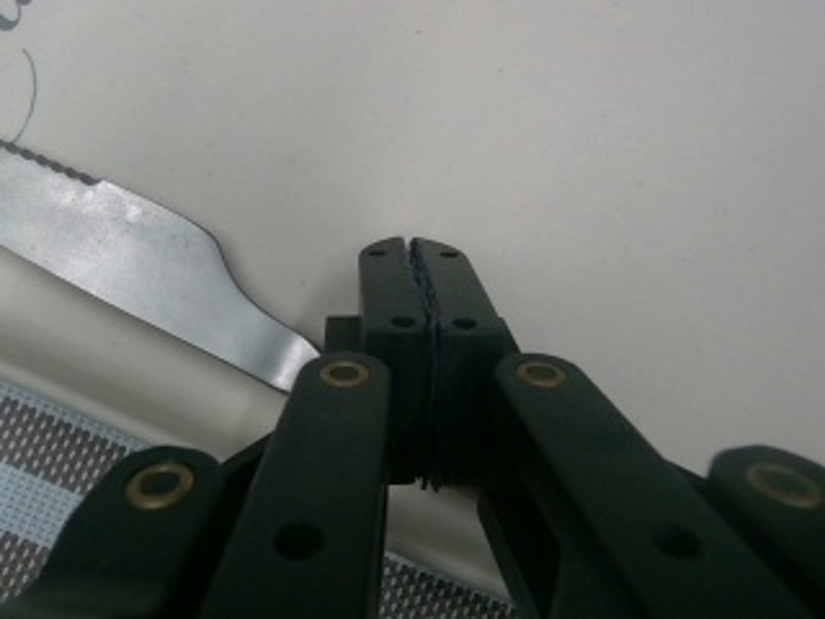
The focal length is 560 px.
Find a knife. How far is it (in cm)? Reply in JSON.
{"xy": [127, 251], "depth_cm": 10.9}
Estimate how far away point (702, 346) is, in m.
0.11
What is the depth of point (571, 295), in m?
0.11
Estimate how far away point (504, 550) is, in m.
0.07
